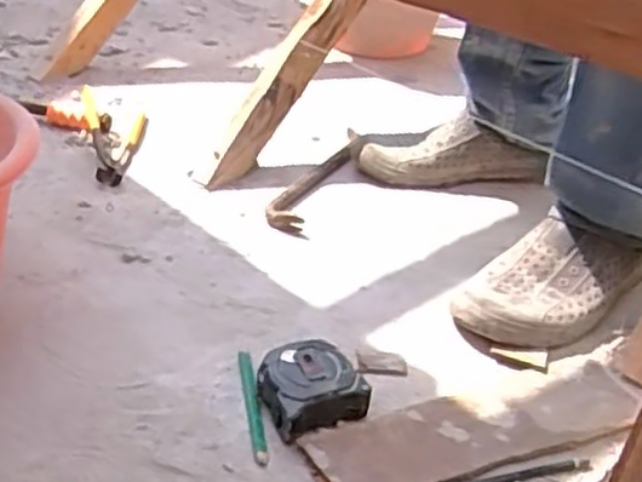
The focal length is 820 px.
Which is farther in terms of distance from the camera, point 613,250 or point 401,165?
point 401,165

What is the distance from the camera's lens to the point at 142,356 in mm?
742

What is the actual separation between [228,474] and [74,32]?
2.740ft

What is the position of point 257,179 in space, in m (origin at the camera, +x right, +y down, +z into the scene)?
(-0.083, -0.079, 1.055)

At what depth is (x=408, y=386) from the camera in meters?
0.759

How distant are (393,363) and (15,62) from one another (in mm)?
897

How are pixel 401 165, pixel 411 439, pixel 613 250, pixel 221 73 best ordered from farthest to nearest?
pixel 221 73, pixel 401 165, pixel 613 250, pixel 411 439

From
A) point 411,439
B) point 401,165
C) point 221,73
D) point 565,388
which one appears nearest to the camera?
point 411,439

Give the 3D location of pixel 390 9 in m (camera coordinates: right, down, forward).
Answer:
(0.111, -0.378, 1.359)

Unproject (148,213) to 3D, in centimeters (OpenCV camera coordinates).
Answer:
(-20.8, -3.3, 96.7)

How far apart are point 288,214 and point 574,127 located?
32.3 centimetres

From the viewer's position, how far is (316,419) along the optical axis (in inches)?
27.36

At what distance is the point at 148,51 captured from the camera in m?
1.389

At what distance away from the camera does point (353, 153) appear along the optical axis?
107.6cm

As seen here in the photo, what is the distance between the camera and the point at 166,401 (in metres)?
0.705

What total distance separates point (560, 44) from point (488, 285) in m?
0.487

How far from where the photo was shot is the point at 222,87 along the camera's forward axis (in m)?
1.268

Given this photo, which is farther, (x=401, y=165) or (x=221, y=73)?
(x=221, y=73)

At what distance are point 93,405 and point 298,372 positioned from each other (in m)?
0.180

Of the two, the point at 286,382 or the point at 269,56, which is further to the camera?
the point at 269,56

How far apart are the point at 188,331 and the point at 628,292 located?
0.451m

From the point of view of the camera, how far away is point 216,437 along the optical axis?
0.681 meters

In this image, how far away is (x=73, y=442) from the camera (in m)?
0.656
